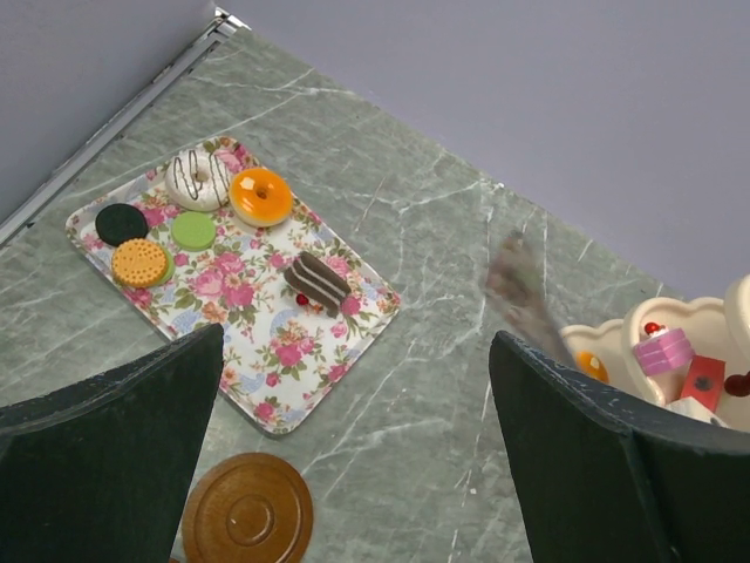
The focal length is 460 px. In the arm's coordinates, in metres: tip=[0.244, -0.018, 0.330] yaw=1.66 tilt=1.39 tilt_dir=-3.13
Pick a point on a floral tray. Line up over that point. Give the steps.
Floral tray: pixel (287, 352)
Where the gripper would land: (226, 456)
Gap right in the image ≈ 0.045 m
Gap up in the image ≈ 0.105 m
Image right, in the arm's axes = (cos(yaw), sin(yaw)) = (cos(1.66), sin(1.66)) = (-0.089, 0.996)
Image up, in the arm's axes = (-sin(yaw), cos(yaw)) = (-0.996, -0.089)
Move = gap right * image right + gap up * image up = 0.045 * (-0.089, 0.996) + 0.105 * (-0.996, -0.089) = (-0.109, 0.035) m
Goal = tip + move = (0.244, -0.018) + (-0.109, 0.035) = (0.135, 0.017) m
Length of the move = sqrt((-0.109)^2 + 0.035^2) = 0.114 m
Lined up already (within 0.02 m)? 0.114 >= 0.02, so no
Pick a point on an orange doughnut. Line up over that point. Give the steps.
Orange doughnut: pixel (261, 198)
Where the gripper would land: (226, 456)
Gap right in the image ≈ -0.008 m, after correcting for the viewing angle (in raw pixels, the point is right of the landing spot)
Gap up in the image ≈ 0.264 m
Image right, in the arm's axes = (cos(yaw), sin(yaw)) = (cos(1.66), sin(1.66)) = (-0.089, 0.996)
Image up, in the arm's axes = (-sin(yaw), cos(yaw)) = (-0.996, -0.089)
Move = gap right * image right + gap up * image up = -0.008 * (-0.089, 0.996) + 0.264 * (-0.996, -0.089) = (-0.262, -0.031) m
Goal = tip + move = (0.244, -0.018) + (-0.262, -0.031) = (-0.018, -0.049) m
Length of the move = sqrt((-0.262)^2 + (-0.031)^2) = 0.264 m
Lined up already (within 0.02 m)? 0.264 >= 0.02, so no
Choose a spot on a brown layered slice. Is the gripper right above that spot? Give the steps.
Brown layered slice: pixel (308, 275)
Where the gripper would land: (226, 456)
Gap right in the image ≈ 0.052 m
Gap up in the image ≈ 0.182 m
Image right, in the arm's axes = (cos(yaw), sin(yaw)) = (cos(1.66), sin(1.66)) = (-0.089, 0.996)
Image up, in the arm's axes = (-sin(yaw), cos(yaw)) = (-0.996, -0.089)
Move = gap right * image right + gap up * image up = 0.052 * (-0.089, 0.996) + 0.182 * (-0.996, -0.089) = (-0.186, 0.036) m
Goal = tip + move = (0.244, -0.018) + (-0.186, 0.036) = (0.058, 0.018) m
Length of the move = sqrt((-0.186)^2 + 0.036^2) = 0.189 m
Lined up (within 0.02 m)? 0.189 >= 0.02, so no
